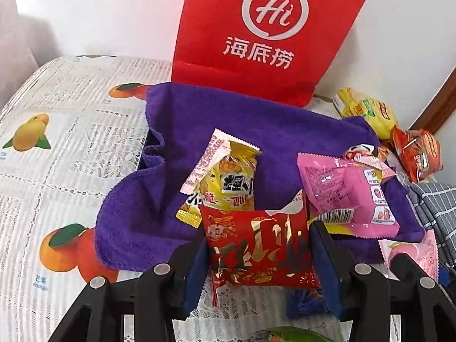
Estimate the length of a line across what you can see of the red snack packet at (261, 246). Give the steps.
Physical span ≈ 4.8 cm
Opposite edges: (209, 252), (308, 241)
Span in the image = √((308 − 209)² + (252 − 241)²) = 100 px
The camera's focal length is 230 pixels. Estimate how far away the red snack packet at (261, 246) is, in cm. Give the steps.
Depth = focal length × physical span ÷ span in the image = 230 × 4.8 ÷ 100 = 11.0 cm
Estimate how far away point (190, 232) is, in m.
0.182
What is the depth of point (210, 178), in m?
0.164
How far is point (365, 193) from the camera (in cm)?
20.8
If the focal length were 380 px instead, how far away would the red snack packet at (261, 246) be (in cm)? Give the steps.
Depth = focal length × physical span ÷ span in the image = 380 × 4.8 ÷ 100 = 18.2 cm
